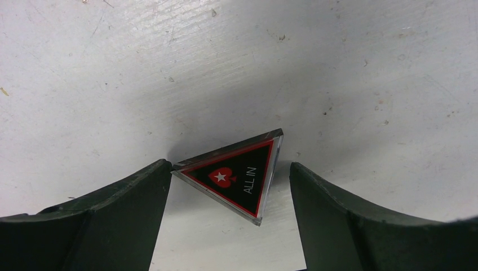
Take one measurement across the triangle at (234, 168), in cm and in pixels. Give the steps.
Physical span ≈ 5.0 cm
Opposite edges: (193, 157), (272, 178)
Span in pixels = √((272 - 193)² + (178 - 157)²) = 82 px
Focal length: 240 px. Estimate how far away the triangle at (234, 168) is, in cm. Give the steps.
Depth = focal length · physical span / span in pixels = 240 · 5.0 / 82 = 14.6 cm
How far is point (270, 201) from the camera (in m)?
0.165
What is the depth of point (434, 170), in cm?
14.7
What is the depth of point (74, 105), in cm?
14.0
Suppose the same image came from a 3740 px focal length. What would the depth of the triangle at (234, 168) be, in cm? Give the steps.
Depth = focal length · physical span / span in pixels = 3740 · 5.0 / 82 = 228.0 cm
